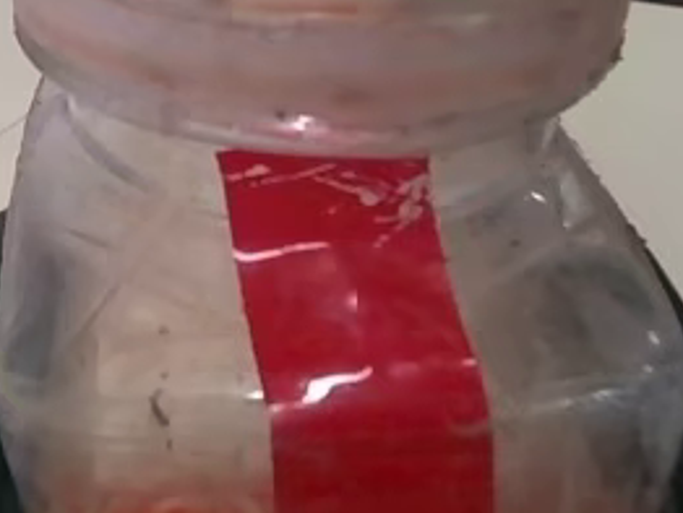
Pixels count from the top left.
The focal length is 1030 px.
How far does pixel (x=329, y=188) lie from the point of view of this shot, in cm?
6.1 cm
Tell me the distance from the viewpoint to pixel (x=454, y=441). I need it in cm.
5.9 cm
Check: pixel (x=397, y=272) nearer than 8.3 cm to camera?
Yes
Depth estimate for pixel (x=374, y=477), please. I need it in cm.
5.9 cm
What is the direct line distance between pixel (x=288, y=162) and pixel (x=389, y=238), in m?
0.007 m
